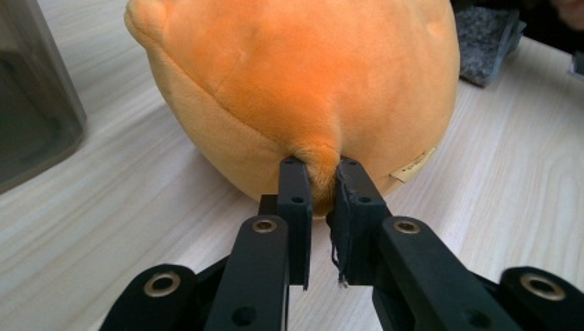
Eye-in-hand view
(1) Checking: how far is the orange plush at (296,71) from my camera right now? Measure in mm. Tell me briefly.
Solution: Roughly 95 mm from the viewpoint.
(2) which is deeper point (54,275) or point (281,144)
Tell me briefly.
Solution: Point (54,275) is the farther one.
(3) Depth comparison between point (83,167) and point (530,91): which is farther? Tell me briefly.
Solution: The farther one is point (530,91).
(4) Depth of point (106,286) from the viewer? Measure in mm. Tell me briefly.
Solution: 128 mm or so.
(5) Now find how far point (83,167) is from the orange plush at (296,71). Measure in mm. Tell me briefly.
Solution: 136 mm or so.
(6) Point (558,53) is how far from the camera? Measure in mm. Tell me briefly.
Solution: Roughly 310 mm.
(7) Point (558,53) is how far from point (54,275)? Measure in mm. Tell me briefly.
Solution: It comes to 452 mm.
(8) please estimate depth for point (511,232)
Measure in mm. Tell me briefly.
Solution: Approximately 168 mm.
